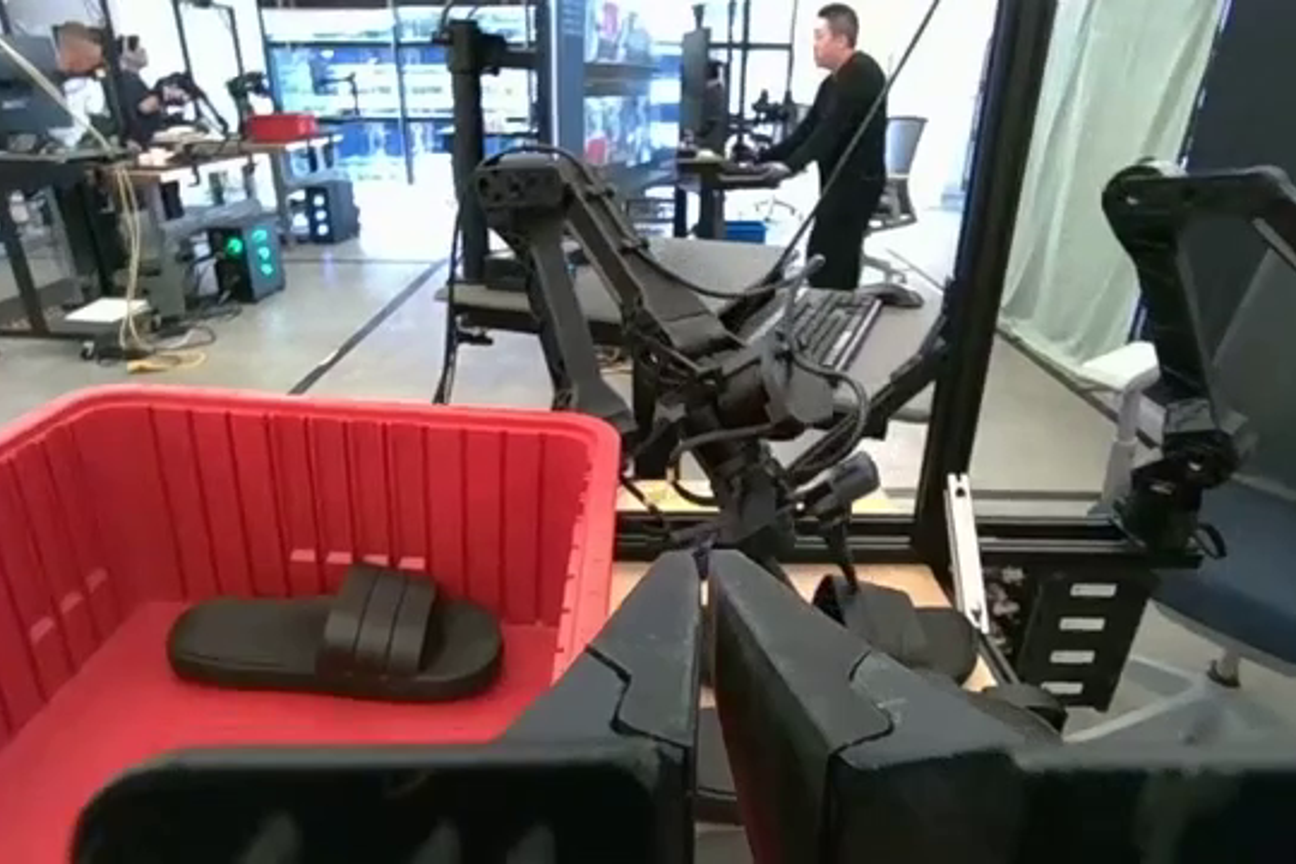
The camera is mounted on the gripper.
### If the right half of the photo were blacked out, could you still see the flip-flop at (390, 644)?
yes

### In a horizontally flipped, selfie-style version of this photo, is the bin at (154, 500) on the left or right?
right

